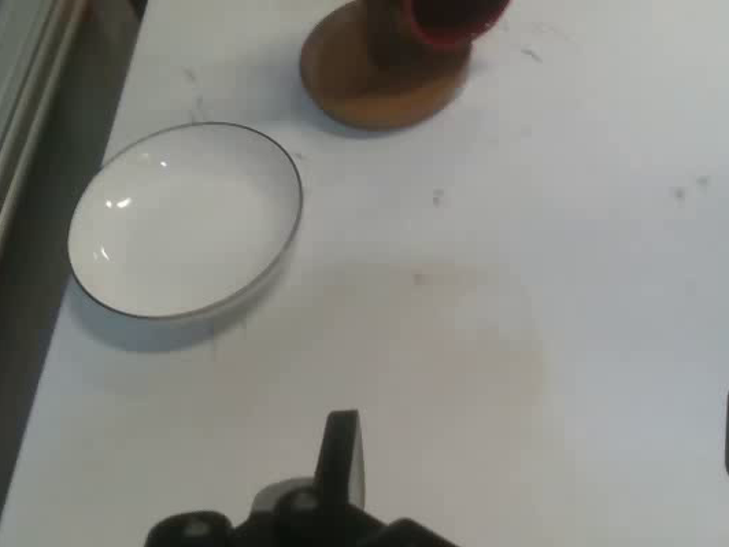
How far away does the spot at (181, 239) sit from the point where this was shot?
Relative to the camera, the spot at (181, 239) sits at a depth of 64.1 cm.
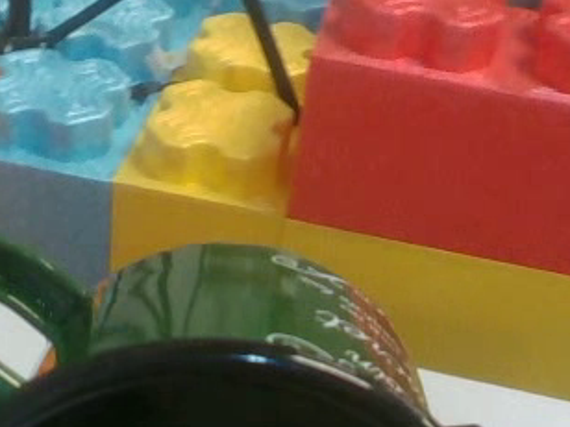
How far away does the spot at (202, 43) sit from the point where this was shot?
Relative to the camera, the spot at (202, 43) sits at a depth of 110.5 cm.
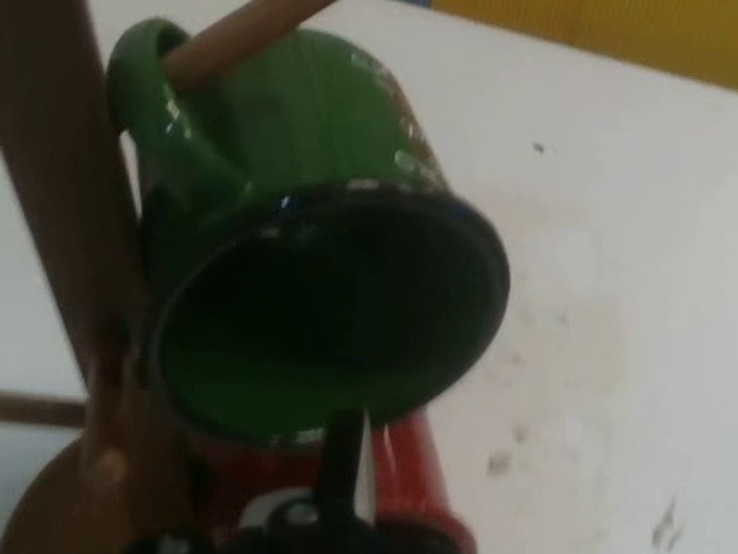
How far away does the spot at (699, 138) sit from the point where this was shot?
Relative to the camera, the spot at (699, 138) sits at a depth of 60.7 cm.
